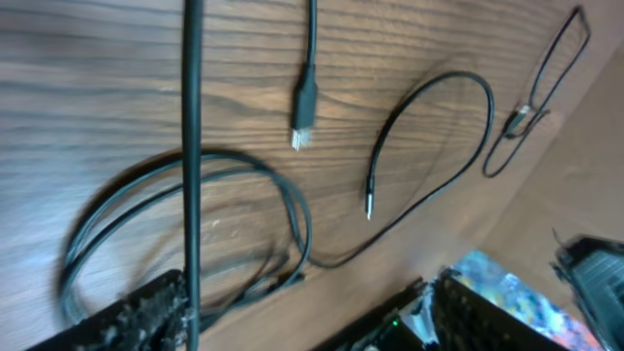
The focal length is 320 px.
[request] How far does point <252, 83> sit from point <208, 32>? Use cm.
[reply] 3.2
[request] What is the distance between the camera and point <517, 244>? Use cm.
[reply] 88.4
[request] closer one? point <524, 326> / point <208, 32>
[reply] point <524, 326>
